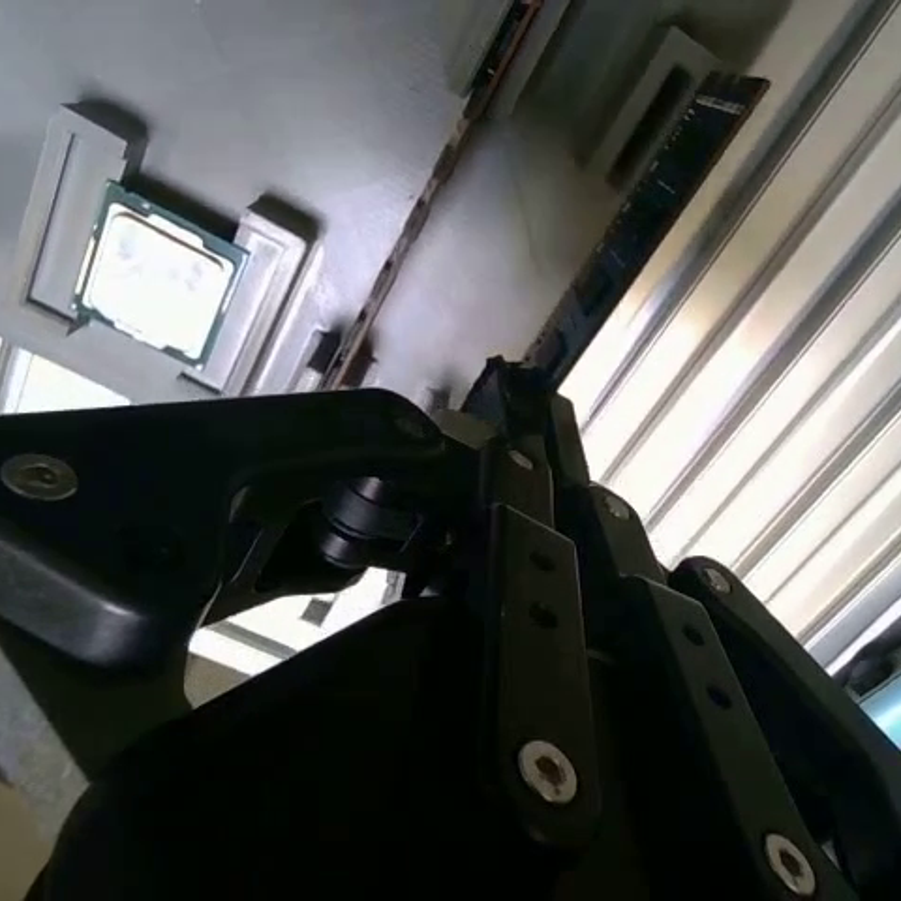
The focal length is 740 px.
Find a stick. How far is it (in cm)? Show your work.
Location: (648, 214)
Opposite edges: (539, 369), (741, 75)
Size in the image = √((741 - 539)² + (369 - 75)²) = 357 px
True size ≈ 7.0 cm
Distance from the camera = focal length · true size / size in the image = 740 · 7.0 / 357 = 14.5 cm
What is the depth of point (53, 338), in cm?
20.8
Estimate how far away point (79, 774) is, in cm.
5.9
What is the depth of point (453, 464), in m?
0.112
